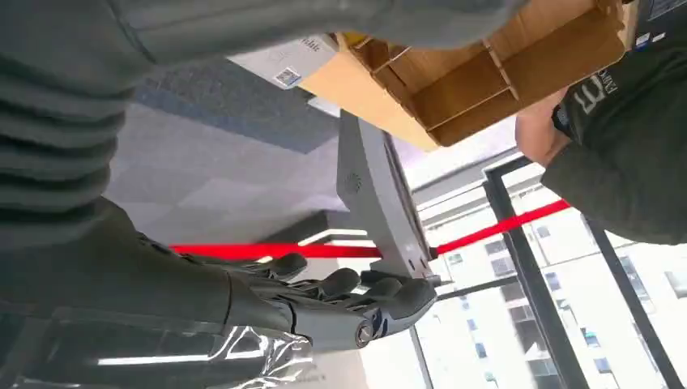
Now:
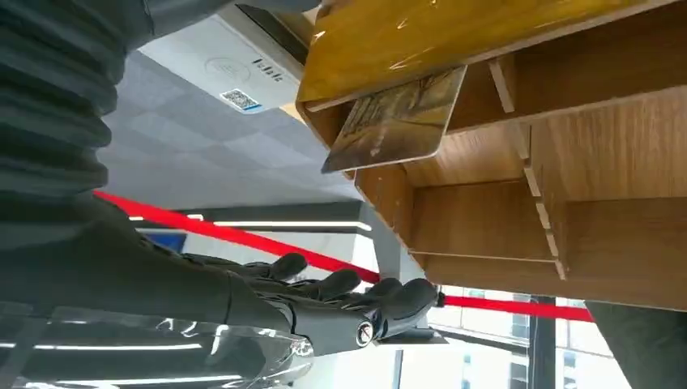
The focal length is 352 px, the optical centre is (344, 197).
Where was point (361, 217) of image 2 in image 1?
[331, 225]
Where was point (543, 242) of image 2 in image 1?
[499, 81]
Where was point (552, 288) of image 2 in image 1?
[514, 107]
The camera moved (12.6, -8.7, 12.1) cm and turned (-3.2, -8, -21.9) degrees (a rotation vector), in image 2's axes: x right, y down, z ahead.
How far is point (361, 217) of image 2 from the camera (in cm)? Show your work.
Same point in image 1: (331, 225)
Lens distortion: small
Corrected for the turn = (331, 225) rotated by (3.2, 8, 21.9) degrees = (373, 208)
Disparity in x = 373 - 361 = 12 px
Pixels from centre = 373 - 344 = 29 px
Depth = (focal length * move right - pixels from centre * move ahead) / disparity = (352 * 12.6 - 29 * 12.1) / 12 = (4435.2 - 350.9) / 12 = 4084.3 / 12 = 340.4 cm
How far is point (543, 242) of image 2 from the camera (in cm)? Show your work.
Same point in image 1: (499, 81)
Lens distortion: small
Corrected for the turn = (499, 81) rotated by (3.2, 8, 21.9) degrees = (605, 132)
Disparity in y = 132 - 242 = -110 px
Pixels from centre = 132 - 197 = -65 px
Depth = (focal length * move down - pixels from centre * move ahead) / disparity = (352 * (-8.7) - (-65) * 12.1) / (-110) = (-3062.4 - (-786.5)) / (-110) = -2275.9 / (-110) = 20.7 cm
